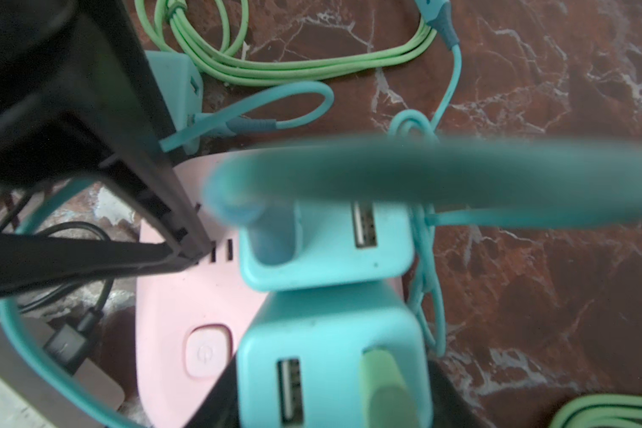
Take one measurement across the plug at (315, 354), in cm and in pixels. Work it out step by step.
Physical span ~ 3.9 cm
Endpoints: (236, 354), (425, 354)
Span in the image = 425 - 236 = 189 px
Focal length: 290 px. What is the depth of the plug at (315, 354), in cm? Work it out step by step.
Depth = focal length * physical span / span in the image = 290 * 3.9 / 189 = 6.0 cm
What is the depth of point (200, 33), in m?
0.16
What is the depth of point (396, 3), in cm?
17.4
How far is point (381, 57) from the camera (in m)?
0.16
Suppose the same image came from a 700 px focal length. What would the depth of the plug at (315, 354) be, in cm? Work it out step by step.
Depth = focal length * physical span / span in the image = 700 * 3.9 / 189 = 14.4 cm
